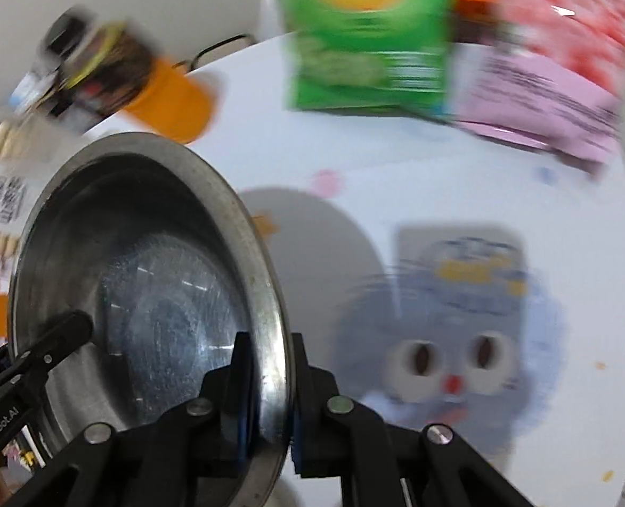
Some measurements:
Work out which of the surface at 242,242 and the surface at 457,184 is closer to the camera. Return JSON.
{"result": "surface at 242,242"}
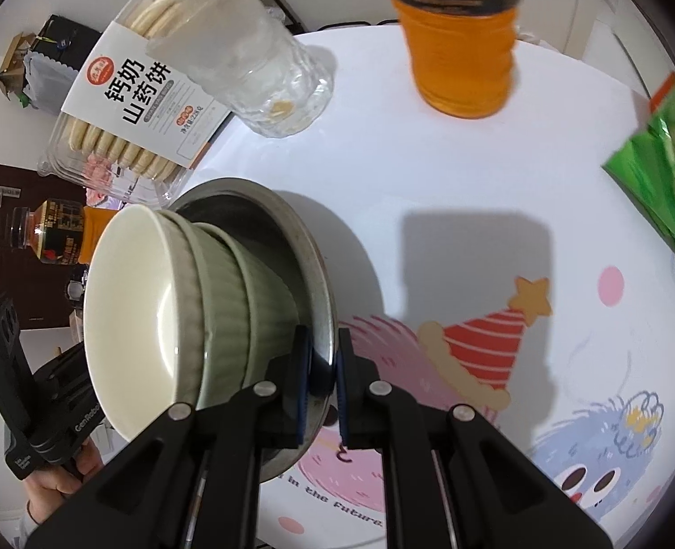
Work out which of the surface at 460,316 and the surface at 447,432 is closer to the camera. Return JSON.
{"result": "surface at 447,432"}
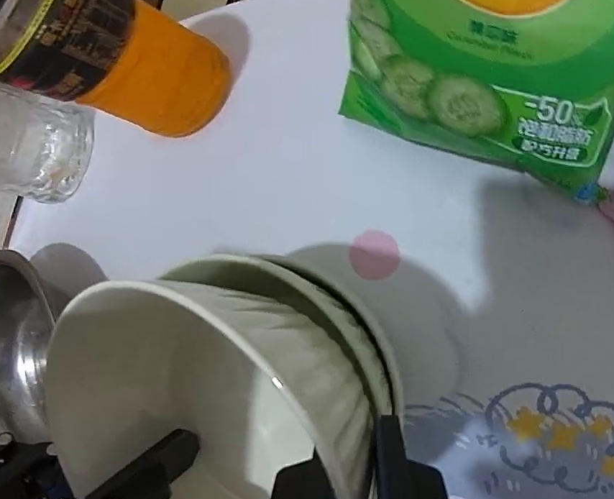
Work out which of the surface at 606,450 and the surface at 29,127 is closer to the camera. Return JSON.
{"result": "surface at 606,450"}
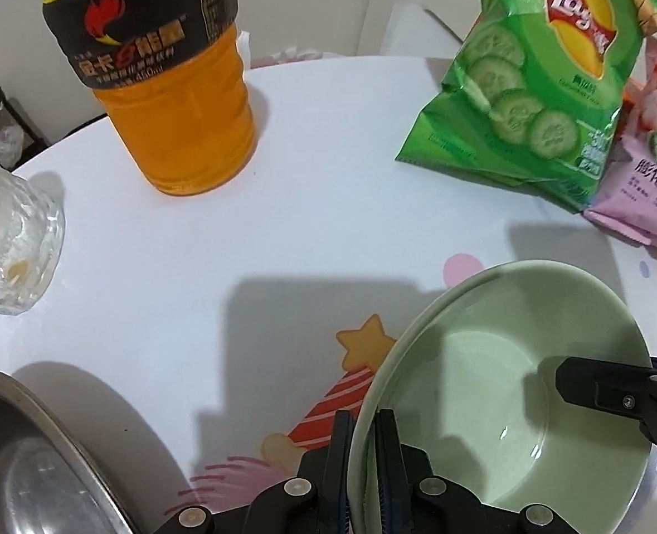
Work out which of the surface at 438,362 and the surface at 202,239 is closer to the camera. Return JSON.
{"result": "surface at 438,362"}
